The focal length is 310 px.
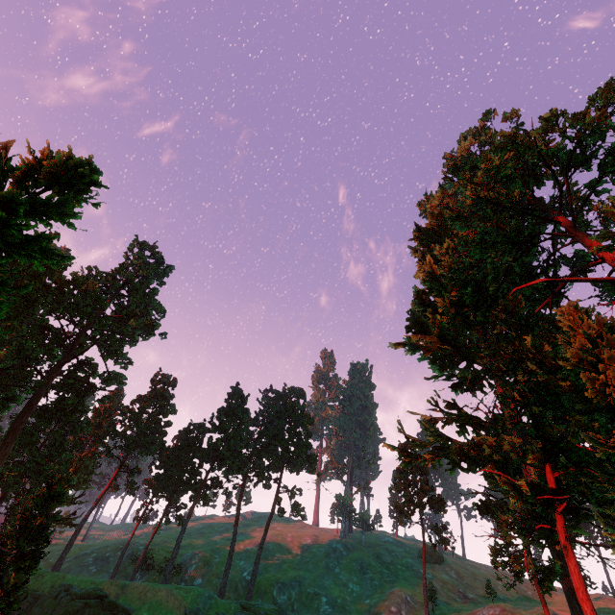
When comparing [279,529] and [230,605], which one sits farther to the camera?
[279,529]

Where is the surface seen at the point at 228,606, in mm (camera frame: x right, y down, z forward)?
(-10240, 38664, 39719)

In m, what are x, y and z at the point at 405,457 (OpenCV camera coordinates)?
(9.38, 14.47, 29.58)

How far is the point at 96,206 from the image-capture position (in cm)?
1364

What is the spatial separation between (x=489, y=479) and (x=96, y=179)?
4491 centimetres

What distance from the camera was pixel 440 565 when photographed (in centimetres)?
6488

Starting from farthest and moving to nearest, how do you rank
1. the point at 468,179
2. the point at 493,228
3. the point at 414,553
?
the point at 414,553
the point at 468,179
the point at 493,228

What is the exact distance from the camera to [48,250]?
11.2 meters

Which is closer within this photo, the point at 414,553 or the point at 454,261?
the point at 454,261

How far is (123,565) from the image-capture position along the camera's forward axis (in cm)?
5409

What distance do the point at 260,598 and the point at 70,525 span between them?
114ft

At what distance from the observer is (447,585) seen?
57.0 metres

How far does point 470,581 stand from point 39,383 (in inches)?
3238

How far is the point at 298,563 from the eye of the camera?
197ft

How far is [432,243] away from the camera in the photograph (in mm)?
50656

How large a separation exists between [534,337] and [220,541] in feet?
241

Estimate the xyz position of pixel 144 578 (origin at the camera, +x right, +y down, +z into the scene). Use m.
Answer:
(-27.68, 45.96, 52.25)

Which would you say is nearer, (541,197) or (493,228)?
(493,228)

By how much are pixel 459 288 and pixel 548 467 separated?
1784 centimetres

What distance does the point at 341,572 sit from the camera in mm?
57281

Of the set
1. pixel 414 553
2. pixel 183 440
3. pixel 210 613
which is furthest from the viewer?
pixel 414 553

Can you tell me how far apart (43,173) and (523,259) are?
36486 millimetres

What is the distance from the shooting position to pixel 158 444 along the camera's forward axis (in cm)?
5028
